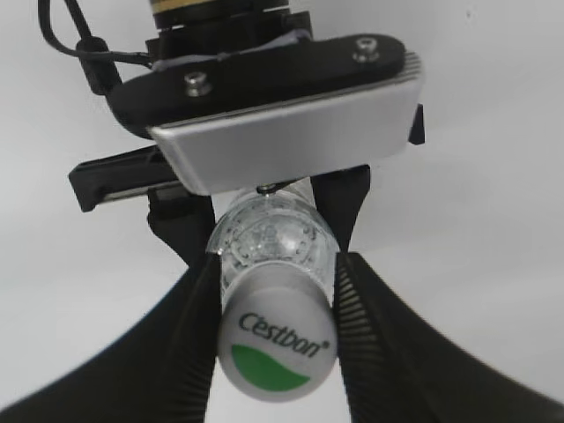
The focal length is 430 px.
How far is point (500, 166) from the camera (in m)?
0.276
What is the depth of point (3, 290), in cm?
28.4
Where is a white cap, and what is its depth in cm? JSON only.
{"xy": [275, 348], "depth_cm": 10.7}
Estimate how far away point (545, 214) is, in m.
0.279
